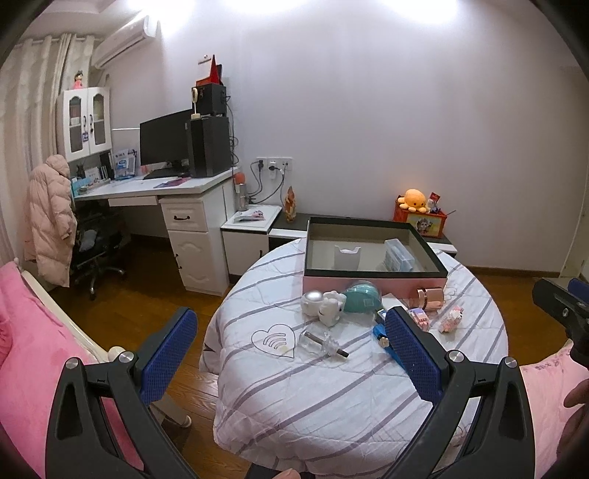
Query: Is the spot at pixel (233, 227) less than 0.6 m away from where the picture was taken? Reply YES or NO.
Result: NO.
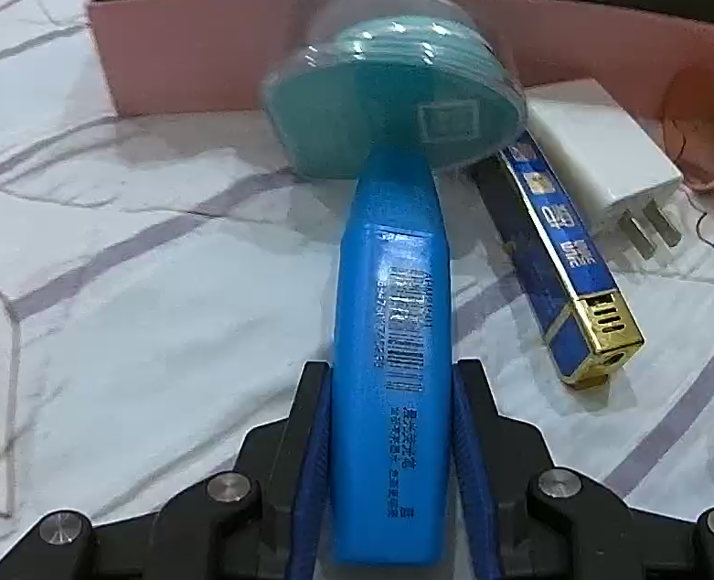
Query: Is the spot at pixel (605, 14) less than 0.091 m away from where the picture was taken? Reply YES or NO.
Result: NO.
